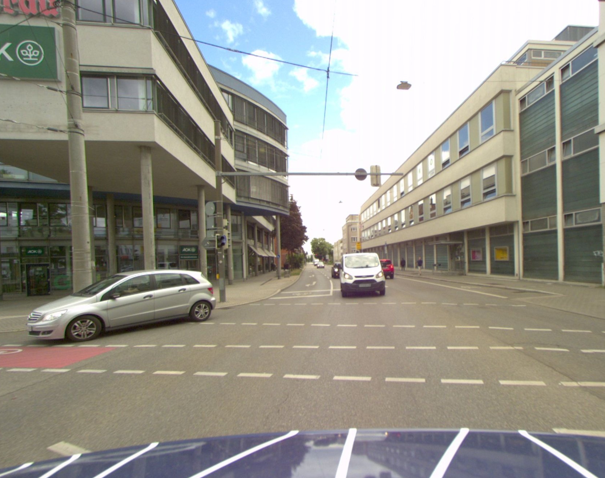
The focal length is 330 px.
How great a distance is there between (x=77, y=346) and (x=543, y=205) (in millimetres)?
20432

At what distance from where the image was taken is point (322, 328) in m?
8.51

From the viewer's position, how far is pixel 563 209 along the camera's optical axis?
49.0 feet

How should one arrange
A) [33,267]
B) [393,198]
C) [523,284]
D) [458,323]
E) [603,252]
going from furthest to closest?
[393,198] > [33,267] > [523,284] > [603,252] > [458,323]

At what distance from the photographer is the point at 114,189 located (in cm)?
2411

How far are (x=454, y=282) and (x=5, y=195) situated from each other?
1203 inches

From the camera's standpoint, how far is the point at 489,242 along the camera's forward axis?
71.6ft

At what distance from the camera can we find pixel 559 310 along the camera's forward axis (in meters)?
8.91

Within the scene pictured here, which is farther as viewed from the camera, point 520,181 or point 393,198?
point 393,198

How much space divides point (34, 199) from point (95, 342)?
932 inches

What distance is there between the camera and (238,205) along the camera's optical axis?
1217 inches

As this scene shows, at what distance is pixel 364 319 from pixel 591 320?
235 inches

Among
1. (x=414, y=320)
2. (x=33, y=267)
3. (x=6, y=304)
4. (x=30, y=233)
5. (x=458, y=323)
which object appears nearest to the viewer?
(x=458, y=323)

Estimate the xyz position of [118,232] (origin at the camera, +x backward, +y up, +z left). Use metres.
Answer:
(-27.73, 0.35, 13.55)

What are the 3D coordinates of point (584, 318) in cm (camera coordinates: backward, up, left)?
(-759, -208, -751)

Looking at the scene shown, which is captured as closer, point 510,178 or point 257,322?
point 257,322

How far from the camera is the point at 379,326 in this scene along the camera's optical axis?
8.28 meters

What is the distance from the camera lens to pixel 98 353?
25.2 ft

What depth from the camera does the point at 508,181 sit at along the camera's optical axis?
18651 mm

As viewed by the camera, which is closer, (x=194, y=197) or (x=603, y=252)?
(x=603, y=252)

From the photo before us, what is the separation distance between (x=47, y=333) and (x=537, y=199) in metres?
21.1

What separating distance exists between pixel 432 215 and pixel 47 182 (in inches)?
1189

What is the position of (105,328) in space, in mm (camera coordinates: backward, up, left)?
(-8637, -2179, 4593)
